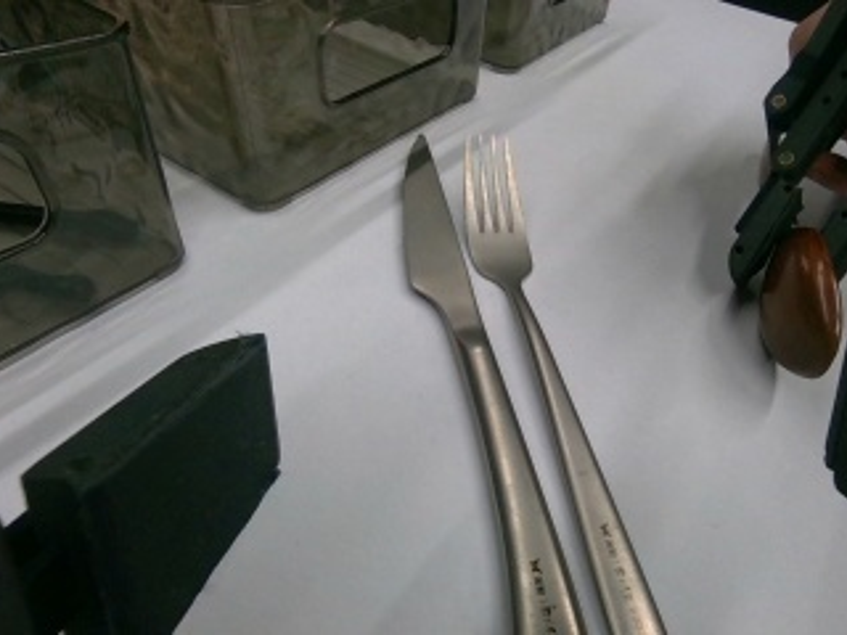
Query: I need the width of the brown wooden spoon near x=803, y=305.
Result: Approx. 2.4 cm
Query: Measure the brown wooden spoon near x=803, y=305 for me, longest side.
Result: Approx. 5.0 cm
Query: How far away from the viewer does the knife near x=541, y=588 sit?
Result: Approx. 13.4 cm
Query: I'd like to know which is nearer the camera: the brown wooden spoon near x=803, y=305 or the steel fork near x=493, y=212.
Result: The brown wooden spoon
